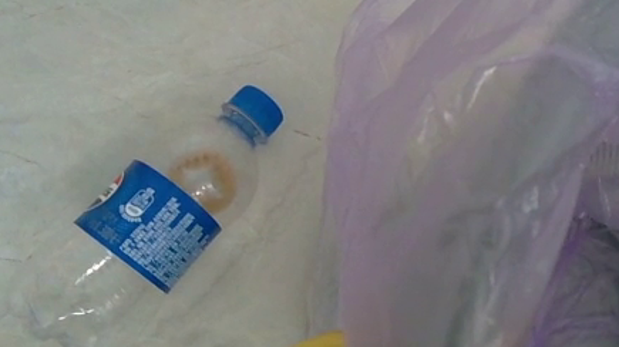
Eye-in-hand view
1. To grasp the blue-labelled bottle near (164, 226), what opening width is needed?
Something like 0.054 m.
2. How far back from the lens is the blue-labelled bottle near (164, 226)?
It's about 0.260 m away.
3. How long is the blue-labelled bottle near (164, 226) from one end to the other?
0.170 m, roughly.
